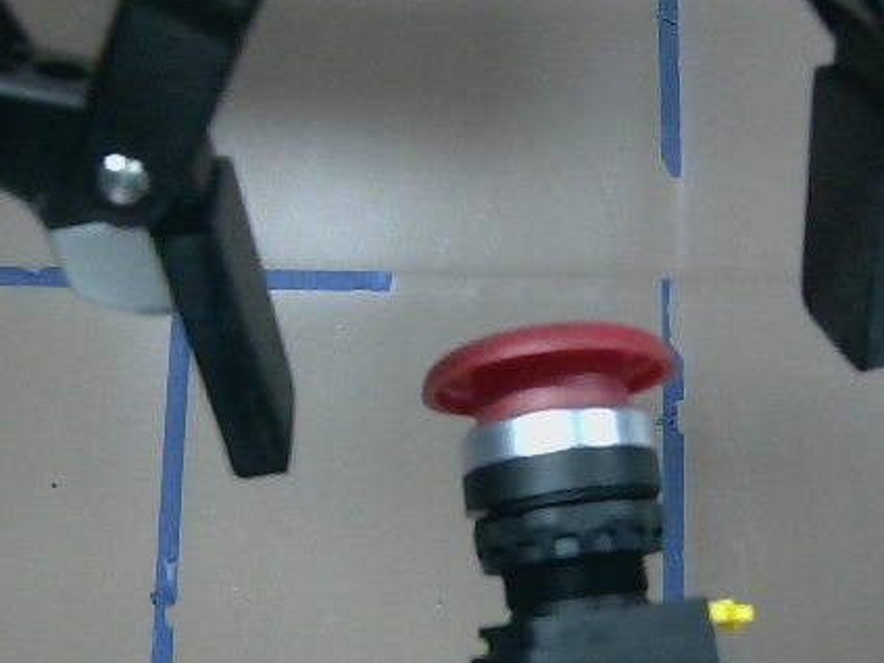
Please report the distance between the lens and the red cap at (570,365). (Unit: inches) 6.1 in
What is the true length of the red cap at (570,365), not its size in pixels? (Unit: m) 0.041 m
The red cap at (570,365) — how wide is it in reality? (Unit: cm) 1.3 cm
